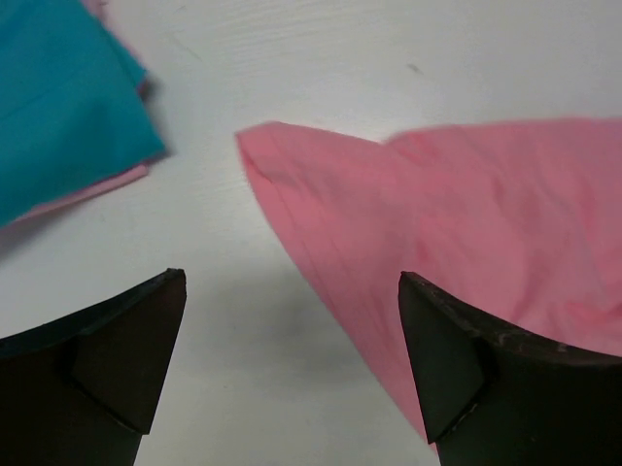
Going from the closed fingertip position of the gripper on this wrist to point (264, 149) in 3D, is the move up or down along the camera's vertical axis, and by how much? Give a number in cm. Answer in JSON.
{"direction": "up", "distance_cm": 8.8}

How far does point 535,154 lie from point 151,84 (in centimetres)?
32.0

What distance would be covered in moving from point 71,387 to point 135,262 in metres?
0.261

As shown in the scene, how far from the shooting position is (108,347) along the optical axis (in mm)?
94

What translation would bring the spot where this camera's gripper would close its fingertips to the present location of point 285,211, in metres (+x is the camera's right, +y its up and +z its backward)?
(-0.010, 0.038, -0.165)

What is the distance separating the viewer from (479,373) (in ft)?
0.261

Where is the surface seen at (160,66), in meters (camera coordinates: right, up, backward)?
(-0.119, 0.142, -0.315)

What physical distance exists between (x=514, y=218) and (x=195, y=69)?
0.286m

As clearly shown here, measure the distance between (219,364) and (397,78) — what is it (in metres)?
0.279

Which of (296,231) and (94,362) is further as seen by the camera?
(296,231)

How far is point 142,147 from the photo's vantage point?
29.1 centimetres

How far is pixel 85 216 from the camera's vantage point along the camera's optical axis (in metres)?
0.323

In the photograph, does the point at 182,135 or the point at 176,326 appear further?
the point at 182,135

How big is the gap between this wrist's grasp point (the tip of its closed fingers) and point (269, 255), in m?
0.169

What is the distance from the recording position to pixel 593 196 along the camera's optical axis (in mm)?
297

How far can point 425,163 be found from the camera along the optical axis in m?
0.308

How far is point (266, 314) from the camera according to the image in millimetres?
319

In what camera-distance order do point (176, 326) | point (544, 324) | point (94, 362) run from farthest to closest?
point (544, 324) > point (176, 326) > point (94, 362)

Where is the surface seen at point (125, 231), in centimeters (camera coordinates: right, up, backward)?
(-15.1, 0.4, -32.2)

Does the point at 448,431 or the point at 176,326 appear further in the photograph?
the point at 176,326

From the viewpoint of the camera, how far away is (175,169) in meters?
0.318

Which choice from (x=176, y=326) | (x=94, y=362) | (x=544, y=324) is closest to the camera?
(x=94, y=362)

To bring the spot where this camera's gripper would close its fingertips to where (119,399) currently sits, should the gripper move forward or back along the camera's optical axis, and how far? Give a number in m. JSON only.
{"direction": "back", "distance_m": 0.050}

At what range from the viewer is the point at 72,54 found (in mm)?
259

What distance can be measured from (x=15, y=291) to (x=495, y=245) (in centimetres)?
40.8

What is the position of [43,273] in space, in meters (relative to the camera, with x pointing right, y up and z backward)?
(-0.226, -0.032, -0.327)

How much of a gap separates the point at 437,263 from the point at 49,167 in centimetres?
30.0
